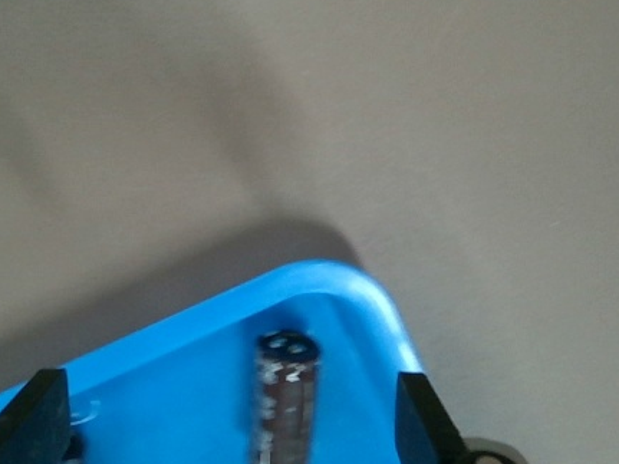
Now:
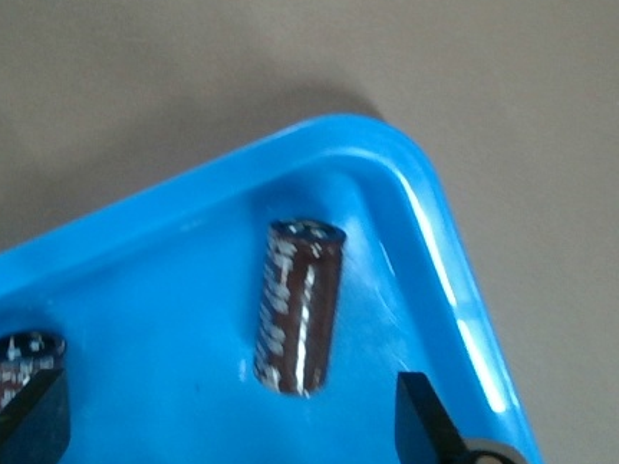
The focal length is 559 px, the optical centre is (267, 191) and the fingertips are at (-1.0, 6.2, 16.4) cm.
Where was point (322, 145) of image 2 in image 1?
[302, 284]
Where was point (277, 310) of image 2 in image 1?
[264, 416]
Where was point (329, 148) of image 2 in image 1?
[308, 286]
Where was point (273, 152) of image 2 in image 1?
[261, 289]
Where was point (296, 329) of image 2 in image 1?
[282, 431]
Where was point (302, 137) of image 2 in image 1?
[285, 277]
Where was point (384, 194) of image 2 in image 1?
[356, 316]
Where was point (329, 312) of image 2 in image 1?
[310, 416]
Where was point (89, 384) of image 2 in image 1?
out of view
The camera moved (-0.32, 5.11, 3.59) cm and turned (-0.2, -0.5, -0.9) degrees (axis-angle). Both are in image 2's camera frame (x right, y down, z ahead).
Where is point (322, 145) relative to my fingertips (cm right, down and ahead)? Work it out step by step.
Match in image 1: (302, 284)
Lens distortion: small
Corrected for the turn = (302, 284) rotated by (0.2, 0.5, 0.9) degrees = (305, 283)
Parallax in y = 283 - 145 = 138 px
Pixels from centre = 283 - 191 = 92 px
Depth = (focal length * move down - pixels from centre * move ahead) / parallax = (559 * 5.11 - 92 * 3.59) / 138 = (2856.49 - 330.28) / 138 = 2526.21 / 138 = 18.3 cm
Right of the camera = (x - centre x) * depth / focal length = (322 - 267) * 18.3 / 559 = 1.8 cm
Down from the camera = (y - centre y) * depth / focal length = (145 - 191) * 18.3 / 559 = -1.5 cm
Offset = (right, down, depth) - fingertips = (1.8, -1.5, 18.3) - (-1.0, 6.2, 16.4) = (2.8, -7.7, 1.9) cm
Would closing now pinch that exact spot? no
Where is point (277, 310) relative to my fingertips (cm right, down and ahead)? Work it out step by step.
Match in image 1: (264, 416)
Lens distortion: small
Corrected for the turn = (264, 416) rotated by (0.2, 0.5, 0.9) degrees = (265, 414)
Parallax in y = 414 - 310 = 104 px
Pixels from centre = 414 - 191 = 223 px
Depth = (focal length * move down - pixels from centre * move ahead) / parallax = (559 * 5.11 - 223 * 3.59) / 104 = (2856.49 - 800.57) / 104 = 2055.92 / 104 = 19.8 cm
Right of the camera = (x - centre x) * depth / focal length = (277 - 267) * 19.8 / 559 = 0.4 cm
Down from the camera = (y - centre y) * depth / focal length = (310 - 191) * 19.8 / 559 = 4.2 cm
Offset = (right, down, depth) - fingertips = (0.4, 4.2, 19.8) - (-1.0, 6.2, 16.4) = (1.4, -2.0, 3.4) cm
Would closing now pinch that exact spot? no
